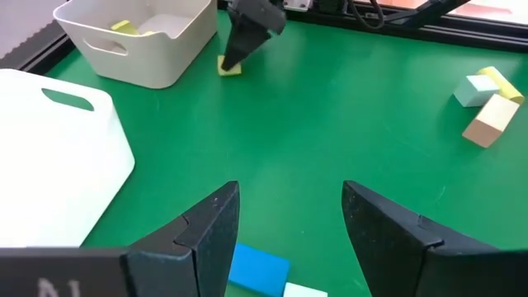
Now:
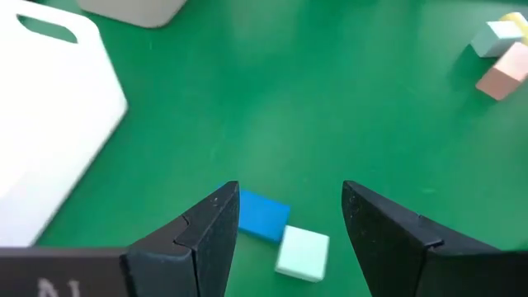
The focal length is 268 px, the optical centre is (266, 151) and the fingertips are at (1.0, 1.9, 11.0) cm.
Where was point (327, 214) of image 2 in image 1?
[326, 269]
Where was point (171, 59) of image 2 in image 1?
[176, 118]
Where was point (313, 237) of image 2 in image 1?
[313, 293]
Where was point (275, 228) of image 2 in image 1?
[276, 284]
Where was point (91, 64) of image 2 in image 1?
[105, 132]
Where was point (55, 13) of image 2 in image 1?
[76, 88]
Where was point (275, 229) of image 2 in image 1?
[275, 286]
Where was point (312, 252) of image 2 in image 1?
out of view
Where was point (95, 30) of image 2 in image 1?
[109, 100]
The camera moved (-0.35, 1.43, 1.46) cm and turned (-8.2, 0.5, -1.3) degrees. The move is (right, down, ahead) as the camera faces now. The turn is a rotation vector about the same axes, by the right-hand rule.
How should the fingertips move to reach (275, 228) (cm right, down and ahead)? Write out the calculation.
Same point in image 1: (276, 284)
Lens distortion: small, but the point shifts too little to triangulate reliably
Estimated depth ≈ 20.2 cm
Right of the camera = (x - centre x) · depth / focal length = (275 - 266) · 20.2 / 268 = 0.7 cm
Down from the camera = (y - centre y) · depth / focal length = (228 - 151) · 20.2 / 268 = 5.8 cm
From the fingertips = (right, down, depth) - fingertips = (0.7, 5.8, 20.2) - (1.0, 1.9, 11.0) = (-0.3, 3.9, 9.2) cm
Between the fingers? no
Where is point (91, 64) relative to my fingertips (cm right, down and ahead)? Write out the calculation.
Same point in image 1: (105, 132)
Lens distortion: small
Without the rotation = (105, 132) rotated by (8.2, -0.5, 1.3) degrees = (99, 89)
Disparity in y = 89 - 64 = 25 px
Pixels from centre = 89 - 151 = -62 px
Depth = (focal length · move down - pixels from centre · move ahead) / disparity = (268 · 1.43 - (-62) · 1.46) / 25 = (383.24 - (-90.52)) / 25 = 473.76 / 25 = 19.0 cm
Right of the camera = (x - centre x) · depth / focal length = (91 - 266) · 19.0 / 268 = -12.4 cm
Down from the camera = (y - centre y) · depth / focal length = (64 - 151) · 19.0 / 268 = -6.2 cm
From the fingertips = (right, down, depth) - fingertips = (-12.4, -6.2, 19.0) - (1.0, 1.9, 11.0) = (-13.4, -8.1, 8.0) cm
Between the fingers? no
